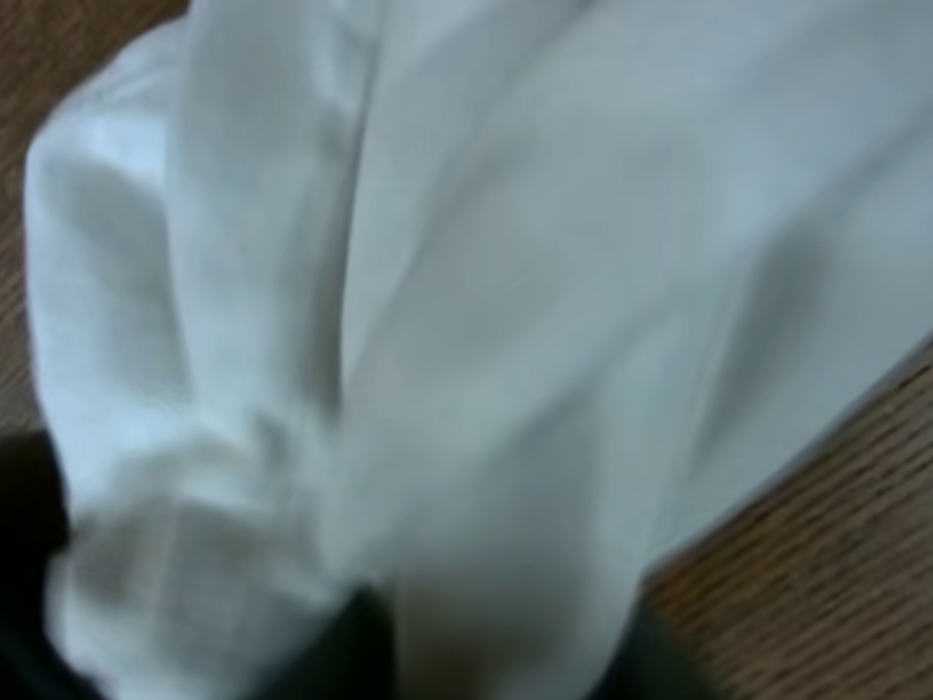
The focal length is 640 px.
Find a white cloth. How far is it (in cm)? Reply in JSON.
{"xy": [517, 294], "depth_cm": 9.1}
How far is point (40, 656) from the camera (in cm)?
10.9
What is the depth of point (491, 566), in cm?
8.7
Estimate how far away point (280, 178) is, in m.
0.095
